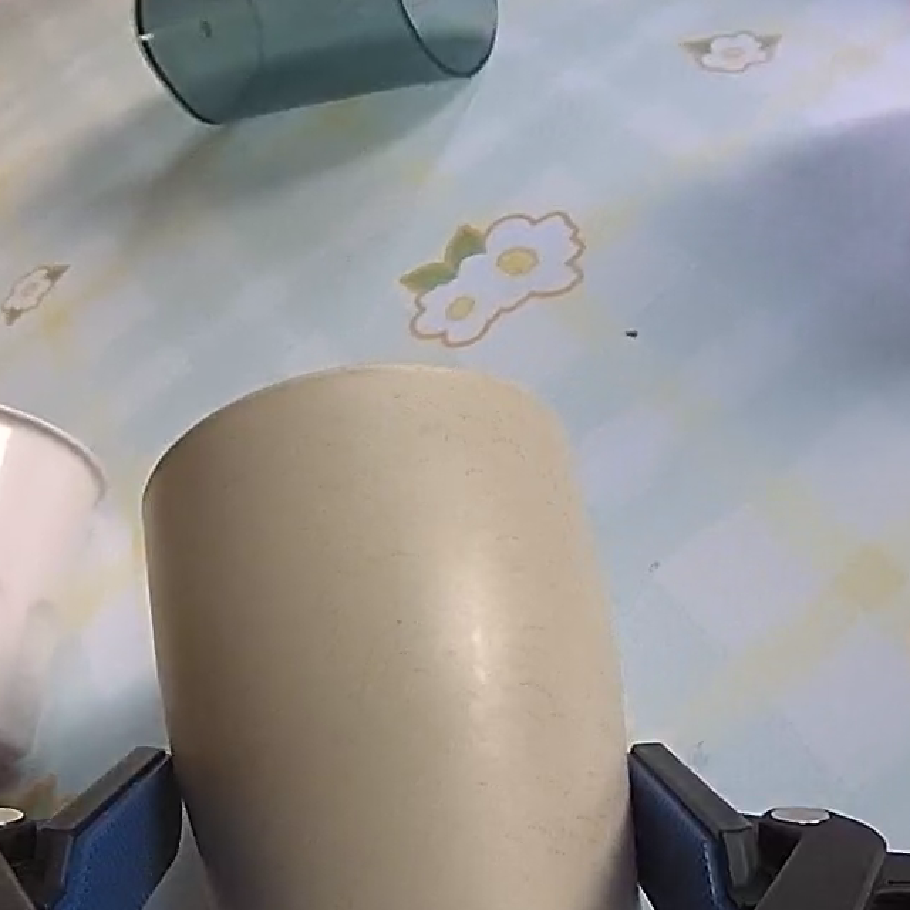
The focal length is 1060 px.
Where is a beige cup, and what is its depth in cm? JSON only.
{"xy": [393, 661], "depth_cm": 11.4}
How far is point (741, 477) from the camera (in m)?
0.196
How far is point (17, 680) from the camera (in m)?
0.205
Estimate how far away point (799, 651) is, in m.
0.174
